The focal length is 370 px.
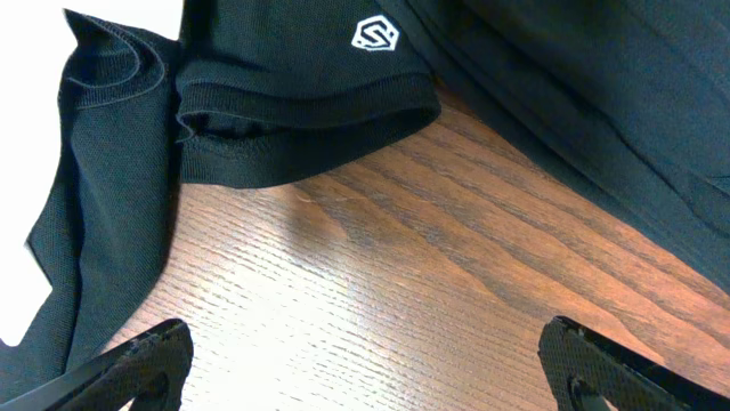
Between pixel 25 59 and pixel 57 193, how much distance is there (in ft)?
0.17

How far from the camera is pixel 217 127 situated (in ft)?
0.49

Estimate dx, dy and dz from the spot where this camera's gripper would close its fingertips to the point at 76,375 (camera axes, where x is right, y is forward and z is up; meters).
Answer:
(-0.049, -0.033, 0.005)

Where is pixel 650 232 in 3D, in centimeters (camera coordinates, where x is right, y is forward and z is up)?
(12.9, 16.7, -1.2)

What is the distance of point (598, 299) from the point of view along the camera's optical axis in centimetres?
17.0

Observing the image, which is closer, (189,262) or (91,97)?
(91,97)

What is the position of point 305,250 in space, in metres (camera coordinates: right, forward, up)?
(-0.028, 0.167, -0.020)

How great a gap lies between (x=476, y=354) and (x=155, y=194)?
0.16 metres

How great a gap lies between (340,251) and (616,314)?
0.13m

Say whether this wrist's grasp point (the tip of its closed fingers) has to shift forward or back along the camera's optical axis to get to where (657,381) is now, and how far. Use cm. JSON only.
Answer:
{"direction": "back", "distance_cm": 3.1}

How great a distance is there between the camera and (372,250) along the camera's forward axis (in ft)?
0.55

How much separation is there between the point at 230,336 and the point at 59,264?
7.7 cm

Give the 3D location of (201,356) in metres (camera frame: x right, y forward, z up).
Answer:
(-0.077, 0.170, -0.070)

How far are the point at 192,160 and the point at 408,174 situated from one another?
93 mm

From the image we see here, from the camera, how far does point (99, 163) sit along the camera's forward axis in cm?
14.5

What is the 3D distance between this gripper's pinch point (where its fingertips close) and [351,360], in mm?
85

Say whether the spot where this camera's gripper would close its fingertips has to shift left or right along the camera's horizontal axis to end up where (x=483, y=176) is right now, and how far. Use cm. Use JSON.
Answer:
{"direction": "right", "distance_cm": 5.2}

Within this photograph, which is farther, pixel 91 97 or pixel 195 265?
pixel 195 265

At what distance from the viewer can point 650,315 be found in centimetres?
17.0

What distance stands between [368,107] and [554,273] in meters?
0.11

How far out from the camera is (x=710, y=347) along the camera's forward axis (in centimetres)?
17.2

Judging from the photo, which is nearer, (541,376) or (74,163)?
(74,163)

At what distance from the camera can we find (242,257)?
0.17 m

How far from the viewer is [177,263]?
166 millimetres

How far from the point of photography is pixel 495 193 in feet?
0.54
